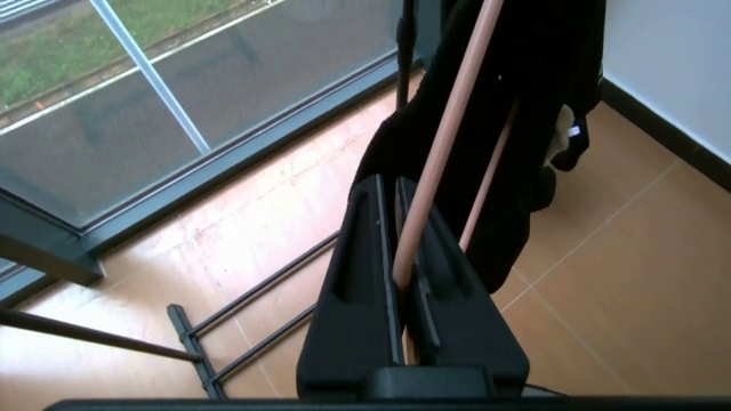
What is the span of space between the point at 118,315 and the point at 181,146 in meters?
0.604

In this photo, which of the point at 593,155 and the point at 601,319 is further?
the point at 593,155

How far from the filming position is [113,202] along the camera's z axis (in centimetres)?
131.4

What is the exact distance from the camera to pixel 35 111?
36.48 inches

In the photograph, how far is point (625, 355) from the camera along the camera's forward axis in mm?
1096

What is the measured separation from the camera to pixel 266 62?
1.249 metres

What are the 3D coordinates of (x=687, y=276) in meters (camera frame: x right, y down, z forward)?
(1.042, 0.222, 1.191)

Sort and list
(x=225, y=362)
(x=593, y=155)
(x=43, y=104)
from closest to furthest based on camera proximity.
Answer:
(x=43, y=104) < (x=225, y=362) < (x=593, y=155)

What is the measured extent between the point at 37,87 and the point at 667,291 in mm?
1863

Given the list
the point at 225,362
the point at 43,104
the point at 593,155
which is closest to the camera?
the point at 43,104

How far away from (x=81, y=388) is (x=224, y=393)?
45.5cm

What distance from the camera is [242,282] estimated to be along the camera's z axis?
1253mm

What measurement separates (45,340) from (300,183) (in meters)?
0.984

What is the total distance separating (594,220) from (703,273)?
348 mm

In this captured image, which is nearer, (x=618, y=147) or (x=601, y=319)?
(x=601, y=319)

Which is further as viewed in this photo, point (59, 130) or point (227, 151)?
point (227, 151)

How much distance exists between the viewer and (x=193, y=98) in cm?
118.6

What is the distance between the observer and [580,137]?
106.2 cm

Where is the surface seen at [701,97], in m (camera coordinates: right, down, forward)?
(1.094, -0.359, 1.195)

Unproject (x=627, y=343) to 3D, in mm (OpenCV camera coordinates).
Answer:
(794, 407, 1112)

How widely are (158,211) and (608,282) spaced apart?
1563 millimetres

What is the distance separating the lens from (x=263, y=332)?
1.173m

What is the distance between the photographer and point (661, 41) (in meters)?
1.193
